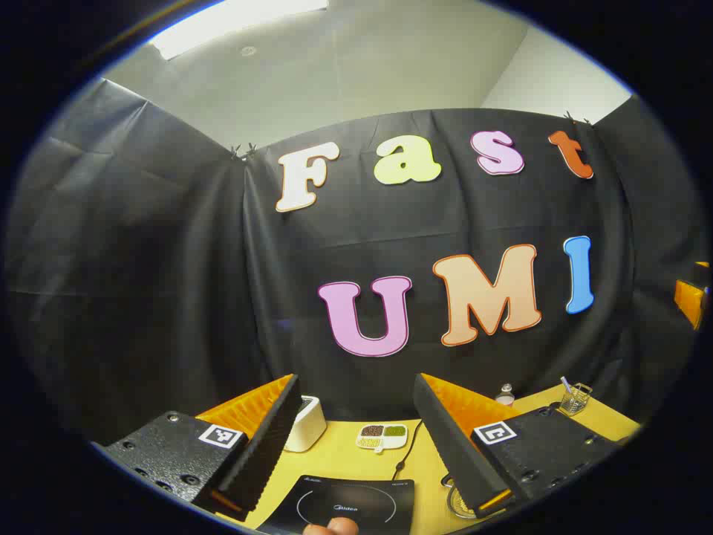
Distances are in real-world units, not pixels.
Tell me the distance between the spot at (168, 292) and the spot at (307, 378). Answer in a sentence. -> The direct distance between the spot at (168, 292) and the spot at (307, 378) works out to 57.1 centimetres.
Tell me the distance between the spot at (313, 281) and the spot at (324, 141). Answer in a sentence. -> The direct distance between the spot at (313, 281) and the spot at (324, 141) works out to 65.1 centimetres.
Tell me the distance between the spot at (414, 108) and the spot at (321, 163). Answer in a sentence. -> The direct distance between the spot at (414, 108) and the spot at (321, 163) works out to 55.3 centimetres.
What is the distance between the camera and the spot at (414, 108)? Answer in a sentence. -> Relative to the camera, the spot at (414, 108) sits at a depth of 84.3 centimetres.
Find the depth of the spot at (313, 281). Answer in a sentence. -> The estimated depth of the spot at (313, 281) from the camera is 78.7 centimetres.
